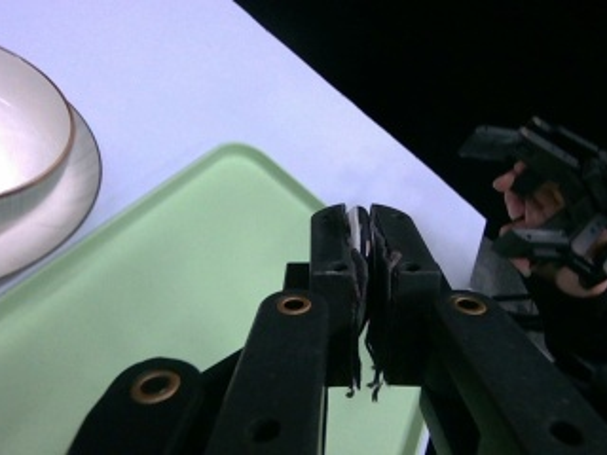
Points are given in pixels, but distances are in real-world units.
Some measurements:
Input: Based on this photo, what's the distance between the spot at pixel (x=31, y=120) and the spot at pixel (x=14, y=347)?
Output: 125 mm
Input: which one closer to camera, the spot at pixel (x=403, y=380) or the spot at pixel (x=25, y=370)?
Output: the spot at pixel (x=403, y=380)
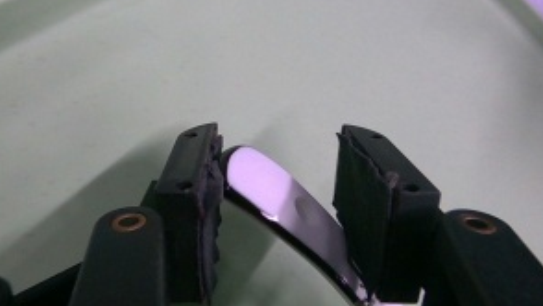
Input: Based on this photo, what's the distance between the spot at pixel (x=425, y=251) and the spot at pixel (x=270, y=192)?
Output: 32 mm
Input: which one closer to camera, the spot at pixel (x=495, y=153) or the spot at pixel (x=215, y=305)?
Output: the spot at pixel (x=215, y=305)
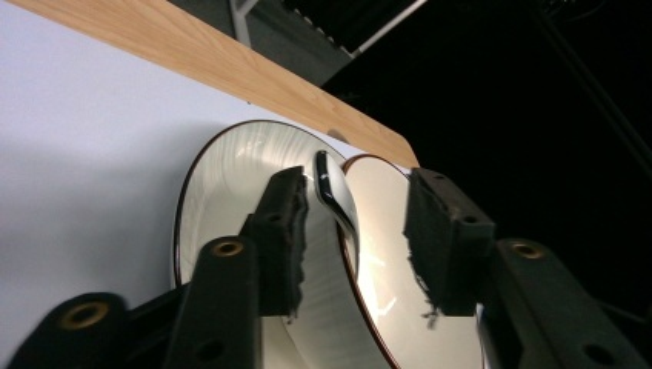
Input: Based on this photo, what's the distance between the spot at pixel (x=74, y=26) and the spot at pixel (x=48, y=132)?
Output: 92 mm
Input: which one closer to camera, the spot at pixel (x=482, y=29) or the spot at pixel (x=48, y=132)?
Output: the spot at pixel (x=48, y=132)
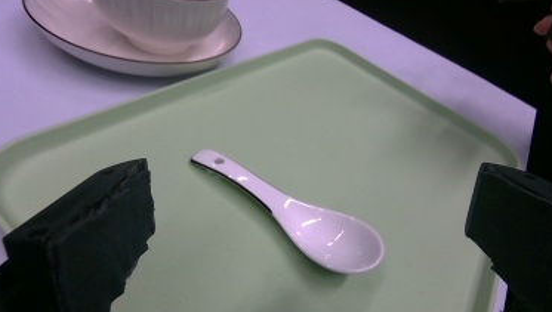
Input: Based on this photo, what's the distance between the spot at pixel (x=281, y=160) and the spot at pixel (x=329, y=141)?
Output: 57 mm
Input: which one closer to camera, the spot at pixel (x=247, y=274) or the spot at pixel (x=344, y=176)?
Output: the spot at pixel (x=247, y=274)
